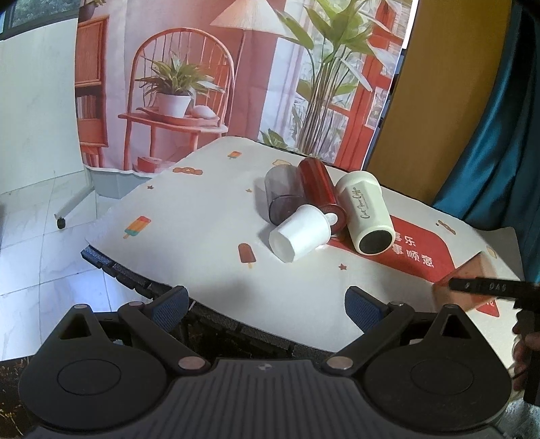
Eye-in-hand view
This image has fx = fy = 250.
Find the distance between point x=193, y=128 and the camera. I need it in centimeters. 82.8 centimeters or so.
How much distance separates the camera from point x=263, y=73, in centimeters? It's about 69.4 centimeters away.
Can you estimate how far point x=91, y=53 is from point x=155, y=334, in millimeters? Approximately 1125 millimeters.
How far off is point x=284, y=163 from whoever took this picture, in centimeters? Roughly 59.8 centimeters from the viewpoint.
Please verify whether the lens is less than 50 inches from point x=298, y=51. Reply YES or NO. YES
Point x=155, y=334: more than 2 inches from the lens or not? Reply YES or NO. YES
